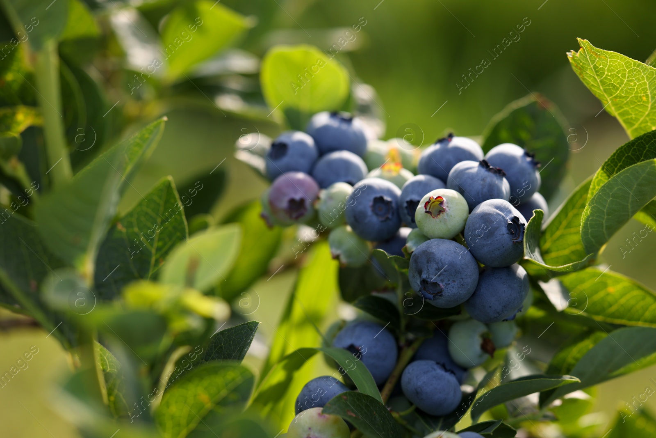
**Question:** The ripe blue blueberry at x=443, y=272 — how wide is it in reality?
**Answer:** roughly 1.6 cm

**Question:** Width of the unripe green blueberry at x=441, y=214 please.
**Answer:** roughly 1.2 cm

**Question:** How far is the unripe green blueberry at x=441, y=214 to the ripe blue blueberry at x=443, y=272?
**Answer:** roughly 1.4 cm

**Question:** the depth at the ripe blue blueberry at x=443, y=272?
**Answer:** roughly 15.1 cm

